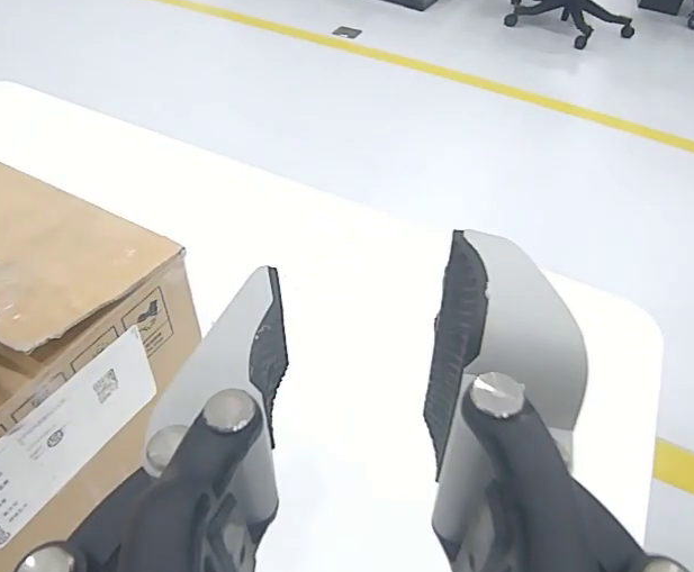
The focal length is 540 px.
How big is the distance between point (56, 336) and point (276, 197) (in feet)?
1.280

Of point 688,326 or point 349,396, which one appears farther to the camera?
point 688,326

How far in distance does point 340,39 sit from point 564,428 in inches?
101.52

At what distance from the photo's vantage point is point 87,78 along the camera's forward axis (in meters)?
2.029

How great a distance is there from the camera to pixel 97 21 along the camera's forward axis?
2.392 m

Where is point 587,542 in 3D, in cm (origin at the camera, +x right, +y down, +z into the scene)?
(3.1, 3.4, 6.8)

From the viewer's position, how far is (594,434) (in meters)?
0.451

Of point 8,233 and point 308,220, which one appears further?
point 308,220

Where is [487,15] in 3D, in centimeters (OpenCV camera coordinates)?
(70.6, -140.5, 275.1)

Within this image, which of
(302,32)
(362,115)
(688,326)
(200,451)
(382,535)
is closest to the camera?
(200,451)

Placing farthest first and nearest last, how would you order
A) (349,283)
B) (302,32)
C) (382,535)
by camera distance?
(302,32)
(349,283)
(382,535)

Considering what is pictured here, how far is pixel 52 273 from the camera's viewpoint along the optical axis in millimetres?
326

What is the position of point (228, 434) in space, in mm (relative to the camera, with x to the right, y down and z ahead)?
(-19, 23, 83)

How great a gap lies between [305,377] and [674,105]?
2408mm

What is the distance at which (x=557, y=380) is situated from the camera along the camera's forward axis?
95 mm

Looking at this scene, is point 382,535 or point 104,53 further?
point 104,53

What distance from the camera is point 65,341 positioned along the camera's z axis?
30.4cm

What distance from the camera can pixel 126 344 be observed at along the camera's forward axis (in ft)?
1.121

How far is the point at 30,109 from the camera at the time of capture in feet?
2.526

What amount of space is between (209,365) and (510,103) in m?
2.242

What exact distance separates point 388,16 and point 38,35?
156.6 centimetres

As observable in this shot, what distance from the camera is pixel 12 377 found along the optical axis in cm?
28.8
